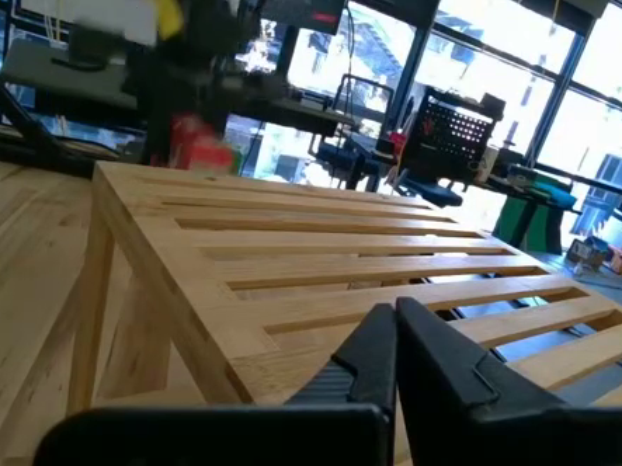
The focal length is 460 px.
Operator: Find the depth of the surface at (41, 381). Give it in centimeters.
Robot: Around 31.0 cm.
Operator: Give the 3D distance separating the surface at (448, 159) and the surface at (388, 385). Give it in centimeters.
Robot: Around 256.1 cm.
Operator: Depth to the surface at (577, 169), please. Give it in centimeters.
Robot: Around 357.8 cm.
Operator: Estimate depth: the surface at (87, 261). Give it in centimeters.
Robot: Around 25.4 cm.
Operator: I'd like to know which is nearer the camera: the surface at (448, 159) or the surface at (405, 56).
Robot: The surface at (448, 159).
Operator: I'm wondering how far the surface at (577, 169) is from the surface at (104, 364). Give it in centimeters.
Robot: Around 406.3 cm.
